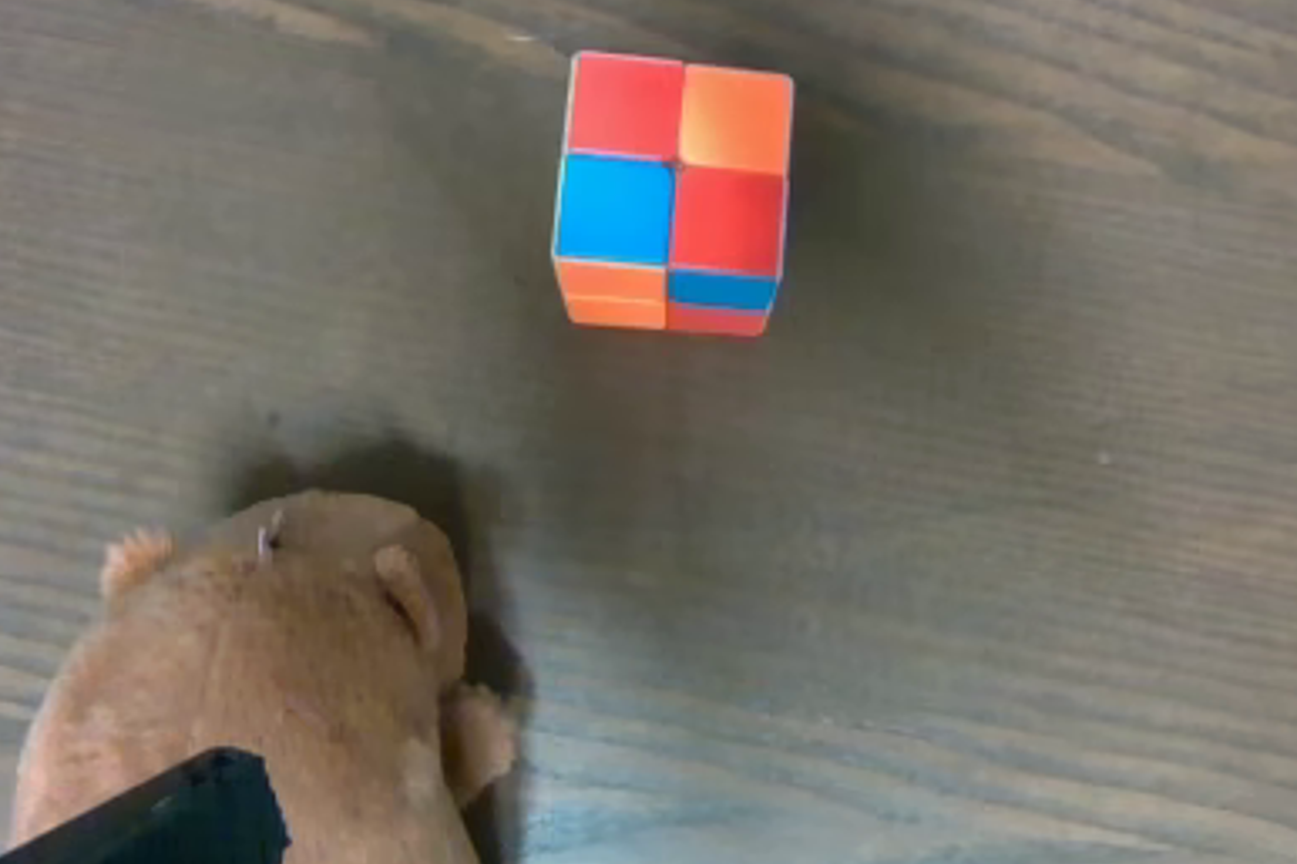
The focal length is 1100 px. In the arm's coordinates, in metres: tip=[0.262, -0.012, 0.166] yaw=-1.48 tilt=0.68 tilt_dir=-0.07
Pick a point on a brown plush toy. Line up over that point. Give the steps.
Brown plush toy: at (273, 647)
Where the gripper would land: (680, 715)
Offset right in the picture ≈ -0.073 m
Offset up in the picture ≈ 0.015 m
Picture right, in the arm's axes = (cos(yaw), sin(yaw)) = (cos(-1.48), sin(-1.48)) = (0.091, -0.996)
Picture up, in the arm's axes = (-sin(yaw), cos(yaw)) = (0.996, 0.091)
Move = offset right × picture right + offset up × picture up = -0.073 × (0.091, -0.996) + 0.015 × (0.996, 0.091) = (0.008, 0.074) m
Target = tip + move = (0.262, -0.012) + (0.008, 0.074) = (0.270, 0.062) m
Distance to move = √(0.008² + 0.074²) = 0.074 m
Lined up already (within 0.02 m)? 0.074 ≥ 0.02, so no
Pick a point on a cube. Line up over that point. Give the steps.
Cube: at (677, 149)
Where the gripper would land: (680, 715)
Offset right in the picture ≈ -0.006 m
Offset up in the picture ≈ 0.123 m
Picture right, in the arm's axes = (cos(yaw), sin(yaw)) = (cos(-1.48), sin(-1.48)) = (0.091, -0.996)
Picture up, in the arm's axes = (-sin(yaw), cos(yaw)) = (0.996, 0.091)
Move = offset right × picture right + offset up × picture up = -0.006 × (0.091, -0.996) + 0.123 × (0.996, 0.091) = (0.122, 0.017) m
Target = tip + move = (0.262, -0.012) + (0.122, 0.017) = (0.384, 0.005) m
Distance to move = √(0.122² + 0.017²) = 0.123 m
Lined up already (within 0.02 m)? 0.123 ≥ 0.02, so no
